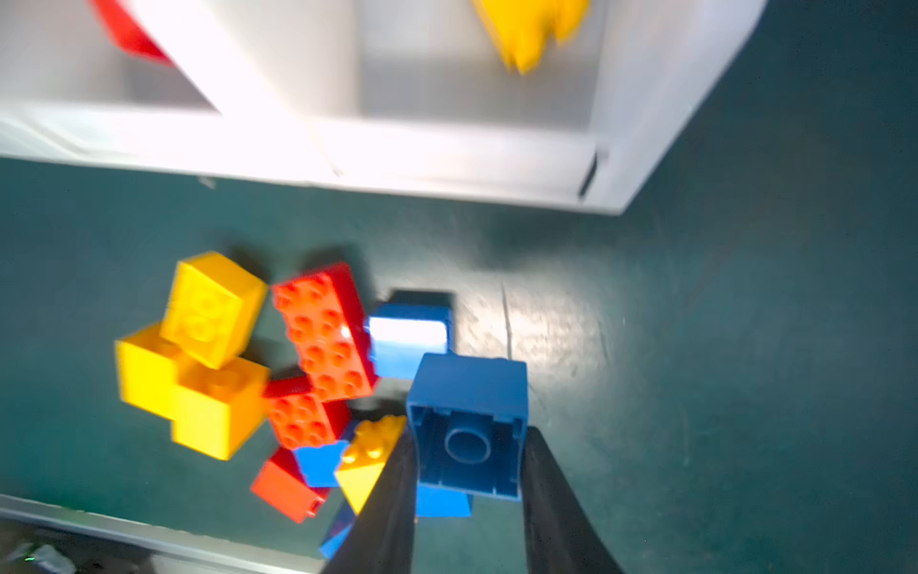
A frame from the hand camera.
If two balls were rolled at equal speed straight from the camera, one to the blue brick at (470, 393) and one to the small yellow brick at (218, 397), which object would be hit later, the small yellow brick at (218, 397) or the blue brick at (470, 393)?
the small yellow brick
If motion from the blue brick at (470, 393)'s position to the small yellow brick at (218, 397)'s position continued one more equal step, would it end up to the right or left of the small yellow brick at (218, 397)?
left
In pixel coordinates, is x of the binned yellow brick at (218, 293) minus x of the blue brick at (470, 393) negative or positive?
negative
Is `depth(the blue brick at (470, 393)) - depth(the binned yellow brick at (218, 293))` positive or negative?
negative
